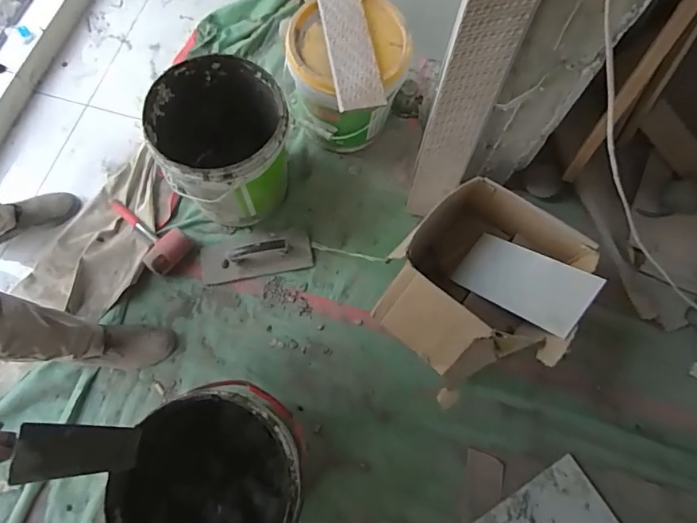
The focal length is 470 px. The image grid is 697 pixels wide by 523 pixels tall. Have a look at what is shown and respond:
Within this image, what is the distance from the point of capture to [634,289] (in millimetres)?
1262

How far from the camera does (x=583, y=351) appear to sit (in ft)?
4.029

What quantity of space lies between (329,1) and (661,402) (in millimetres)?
1250

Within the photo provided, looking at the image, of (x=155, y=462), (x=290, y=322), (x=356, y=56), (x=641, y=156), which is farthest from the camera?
(x=641, y=156)

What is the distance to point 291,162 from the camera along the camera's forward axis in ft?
4.446

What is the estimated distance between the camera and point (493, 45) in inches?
32.14

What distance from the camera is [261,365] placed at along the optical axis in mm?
1198

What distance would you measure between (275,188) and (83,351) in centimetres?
60.9

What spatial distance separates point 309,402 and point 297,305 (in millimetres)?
242

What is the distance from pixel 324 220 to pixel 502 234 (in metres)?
0.474

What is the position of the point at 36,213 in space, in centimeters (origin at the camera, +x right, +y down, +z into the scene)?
(-87.4, -13.7, 127.7)

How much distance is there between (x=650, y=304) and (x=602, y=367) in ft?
0.691

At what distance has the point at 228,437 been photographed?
0.987m

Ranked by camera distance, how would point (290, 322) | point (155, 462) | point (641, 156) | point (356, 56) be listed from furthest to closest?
1. point (641, 156)
2. point (290, 322)
3. point (356, 56)
4. point (155, 462)

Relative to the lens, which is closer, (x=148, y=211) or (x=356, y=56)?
(x=356, y=56)

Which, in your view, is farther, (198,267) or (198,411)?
(198,267)

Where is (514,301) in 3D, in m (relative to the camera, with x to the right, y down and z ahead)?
(0.385, 0.088, 1.135)

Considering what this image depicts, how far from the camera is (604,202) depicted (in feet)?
4.184

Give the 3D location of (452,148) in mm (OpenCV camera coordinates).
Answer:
(231, -257, 1064)

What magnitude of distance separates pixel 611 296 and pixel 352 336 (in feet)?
2.231

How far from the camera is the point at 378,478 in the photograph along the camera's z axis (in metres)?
1.129

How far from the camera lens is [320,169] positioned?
4.435ft
